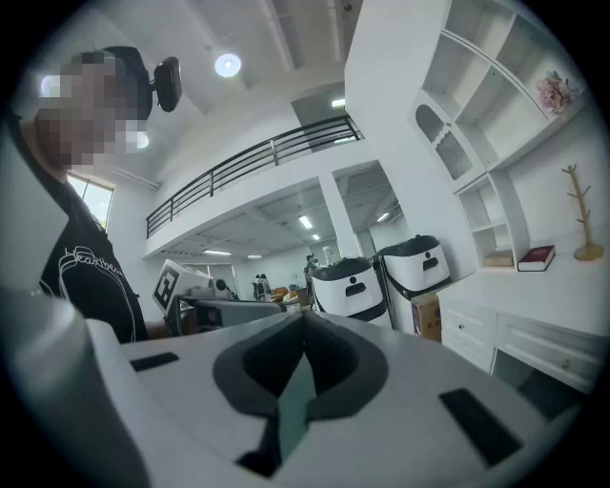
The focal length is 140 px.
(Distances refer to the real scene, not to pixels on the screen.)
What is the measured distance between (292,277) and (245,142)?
4.974m

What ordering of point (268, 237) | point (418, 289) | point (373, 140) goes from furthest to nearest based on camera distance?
point (268, 237)
point (373, 140)
point (418, 289)

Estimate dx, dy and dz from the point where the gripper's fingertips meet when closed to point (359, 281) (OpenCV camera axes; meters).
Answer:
(0.433, 0.251, 0.944)

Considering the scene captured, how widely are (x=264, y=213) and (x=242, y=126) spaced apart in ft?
7.579

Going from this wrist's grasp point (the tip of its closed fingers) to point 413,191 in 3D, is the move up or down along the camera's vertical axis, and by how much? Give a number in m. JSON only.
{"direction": "up", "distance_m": 0.645}

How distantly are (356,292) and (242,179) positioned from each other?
2.789m

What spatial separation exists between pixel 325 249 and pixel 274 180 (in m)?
1.545

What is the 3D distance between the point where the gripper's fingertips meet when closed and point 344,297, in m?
1.039

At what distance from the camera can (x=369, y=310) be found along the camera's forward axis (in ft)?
3.269

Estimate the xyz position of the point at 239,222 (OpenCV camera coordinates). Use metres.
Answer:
(-1.535, -0.470, 3.222)

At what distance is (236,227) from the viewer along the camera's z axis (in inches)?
134.63

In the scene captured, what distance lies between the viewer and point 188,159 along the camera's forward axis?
2.967 metres

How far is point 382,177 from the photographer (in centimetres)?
285.2

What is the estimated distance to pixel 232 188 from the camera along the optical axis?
2337mm

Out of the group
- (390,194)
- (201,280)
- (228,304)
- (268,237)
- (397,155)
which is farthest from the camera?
(268,237)

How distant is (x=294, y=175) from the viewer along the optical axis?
7.014ft

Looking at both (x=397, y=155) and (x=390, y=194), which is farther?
(x=390, y=194)

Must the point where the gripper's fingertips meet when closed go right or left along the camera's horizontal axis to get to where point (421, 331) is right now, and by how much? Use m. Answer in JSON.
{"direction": "right", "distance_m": 0.758}

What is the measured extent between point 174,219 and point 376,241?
683.0 cm

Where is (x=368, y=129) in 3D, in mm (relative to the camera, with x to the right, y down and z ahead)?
(984, -1750, 1776)

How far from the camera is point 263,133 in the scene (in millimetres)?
2698

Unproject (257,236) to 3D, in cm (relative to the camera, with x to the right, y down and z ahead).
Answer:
(-146.4, -17.3, 437.9)

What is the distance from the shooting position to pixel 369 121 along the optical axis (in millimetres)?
1646

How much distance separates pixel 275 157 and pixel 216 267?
5479mm

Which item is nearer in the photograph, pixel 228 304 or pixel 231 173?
pixel 228 304

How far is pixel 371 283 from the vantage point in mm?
1070

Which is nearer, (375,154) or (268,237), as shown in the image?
(375,154)
